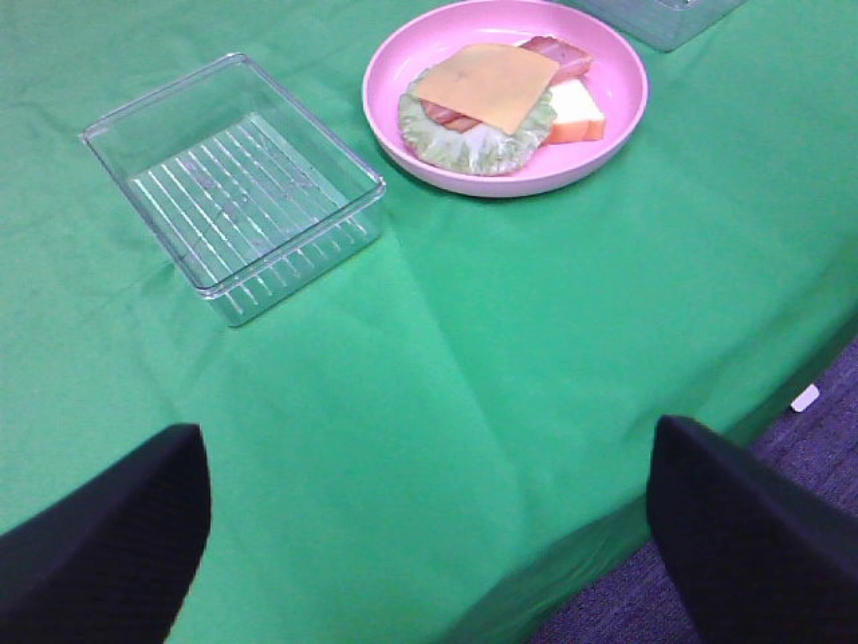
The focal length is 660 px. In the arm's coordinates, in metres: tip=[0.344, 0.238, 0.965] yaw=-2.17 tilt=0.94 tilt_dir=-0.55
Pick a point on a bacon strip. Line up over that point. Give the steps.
Bacon strip: at (573, 59)
Where the gripper would land: (448, 627)
Gap right in the picture ≈ 0.101 m
Gap up in the picture ≈ 0.383 m
Picture right, in the arm's axes = (cos(yaw), sin(yaw)) = (cos(-2.17), sin(-2.17)) = (-0.564, -0.826)
Picture up, in the arm's axes = (-sin(yaw), cos(yaw)) = (0.826, -0.564)
Move = gap right × picture right + gap up × picture up = 0.101 × (-0.564, -0.826) + 0.383 × (0.826, -0.564) = (0.259, -0.299) m
Target = tip + move = (0.344, 0.238) + (0.259, -0.299) = (0.603, -0.061) m
Distance to move = √(0.259² + (-0.299)²) = 0.396 m
Lined up already (within 0.02 m)? 0.396 ≥ 0.02, so no
